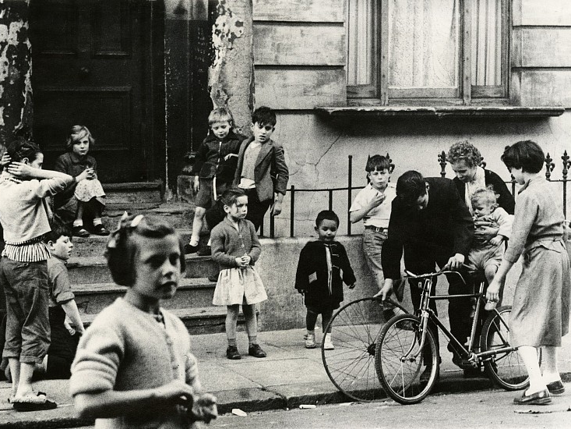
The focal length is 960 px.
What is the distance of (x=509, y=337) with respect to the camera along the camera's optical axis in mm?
7737

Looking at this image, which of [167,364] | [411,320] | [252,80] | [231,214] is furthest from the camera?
[252,80]

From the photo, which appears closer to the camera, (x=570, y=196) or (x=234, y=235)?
(x=234, y=235)

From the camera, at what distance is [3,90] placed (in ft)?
29.6

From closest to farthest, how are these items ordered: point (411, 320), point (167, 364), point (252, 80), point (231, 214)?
point (167, 364)
point (411, 320)
point (231, 214)
point (252, 80)

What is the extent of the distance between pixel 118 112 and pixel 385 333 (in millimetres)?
4990

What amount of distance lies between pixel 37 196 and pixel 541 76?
22.4 ft

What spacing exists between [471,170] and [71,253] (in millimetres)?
3996

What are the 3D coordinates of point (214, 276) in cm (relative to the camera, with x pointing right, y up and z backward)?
(-70, -61, -941)

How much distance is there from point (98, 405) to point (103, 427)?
217 mm

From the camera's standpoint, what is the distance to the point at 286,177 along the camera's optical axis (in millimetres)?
9258

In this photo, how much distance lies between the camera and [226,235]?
8440mm

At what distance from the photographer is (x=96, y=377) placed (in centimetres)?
287

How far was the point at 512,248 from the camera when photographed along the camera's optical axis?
22.9ft

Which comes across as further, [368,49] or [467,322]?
[368,49]

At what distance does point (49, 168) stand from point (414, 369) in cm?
497

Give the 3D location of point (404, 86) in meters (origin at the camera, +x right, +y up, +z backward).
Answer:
(1.39, 1.49, -11.17)

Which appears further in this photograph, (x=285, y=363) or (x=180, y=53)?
(x=180, y=53)

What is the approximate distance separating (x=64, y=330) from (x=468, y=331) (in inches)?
129

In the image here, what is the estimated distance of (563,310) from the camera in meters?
7.07

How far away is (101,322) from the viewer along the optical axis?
2.97 metres

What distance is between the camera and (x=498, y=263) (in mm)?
7851

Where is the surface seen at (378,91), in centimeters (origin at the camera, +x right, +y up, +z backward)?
(106, 141, -1099)
